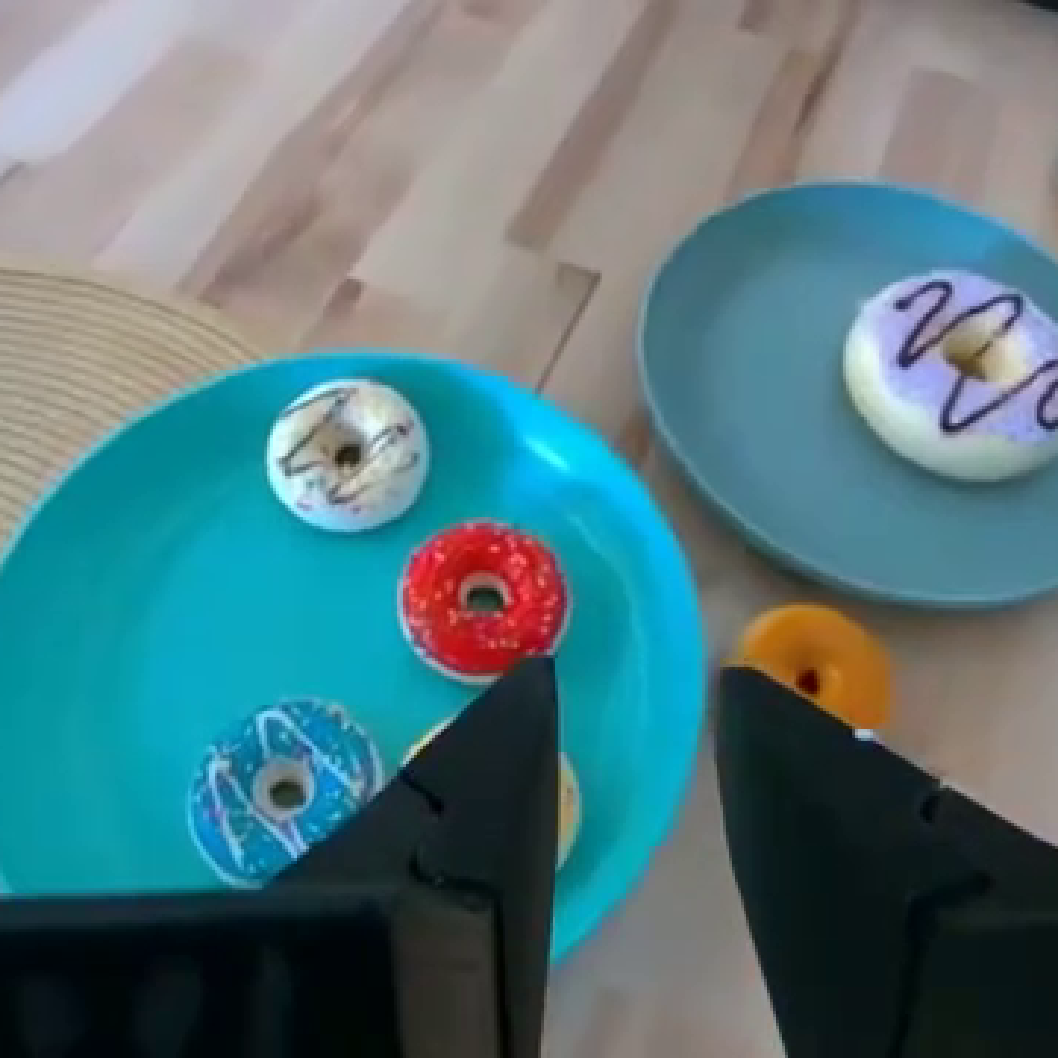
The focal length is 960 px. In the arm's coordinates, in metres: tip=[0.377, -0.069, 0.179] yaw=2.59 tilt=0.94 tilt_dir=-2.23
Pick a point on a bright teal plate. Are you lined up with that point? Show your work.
Bright teal plate: pixel (86, 636)
Spot straight below the gripper: (508, 962)
Gap right in the image ≈ -0.125 m
Gap up in the image ≈ 0.081 m
Image right, in the arm's axes = (cos(yaw), sin(yaw)) = (cos(2.59), sin(2.59)) = (-0.852, 0.524)
Image up, in the arm's axes = (-sin(yaw), cos(yaw)) = (-0.524, -0.852)
Move = gap right × image right + gap up × image up = -0.125 × (-0.852, 0.524) + 0.081 × (-0.524, -0.852) = (0.064, -0.135) m
Target = tip + move = (0.377, -0.069) + (0.064, -0.135) = (0.441, -0.204) m
Length of the move = √(0.064² + (-0.135)²) = 0.149 m
Lined up (within 0.02 m)? 0.149 ≥ 0.02, so no
